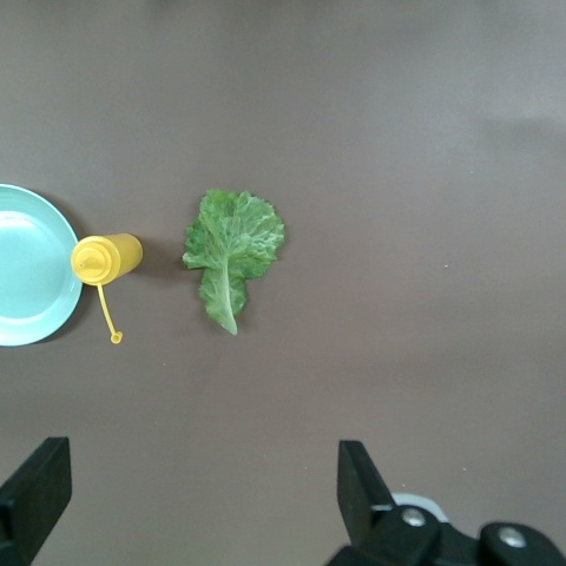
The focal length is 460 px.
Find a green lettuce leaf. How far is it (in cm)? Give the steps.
Pixel: (234, 245)
Edge pixels: (201, 298), (256, 197)
Size in pixels = sqrt((256 - 201)^2 + (298 - 197)^2) = 115 px
Actual size: about 14.2 cm
Distance from the camera = focal length * actual size / size in pixels = 460 * 14.2 / 115 = 56.8 cm
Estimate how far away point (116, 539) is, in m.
0.637
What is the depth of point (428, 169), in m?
0.557
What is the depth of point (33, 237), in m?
0.566
